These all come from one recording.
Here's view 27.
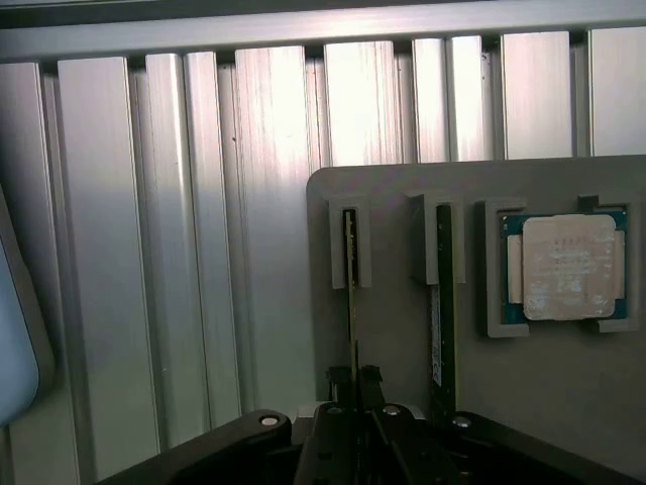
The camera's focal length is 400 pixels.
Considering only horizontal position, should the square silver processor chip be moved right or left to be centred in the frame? left
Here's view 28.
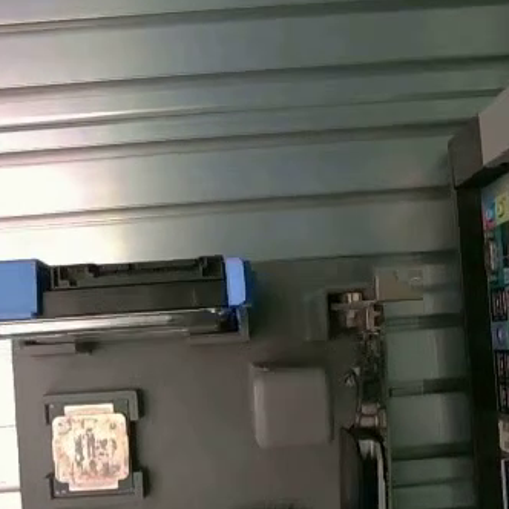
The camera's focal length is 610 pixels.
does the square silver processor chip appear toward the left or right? left
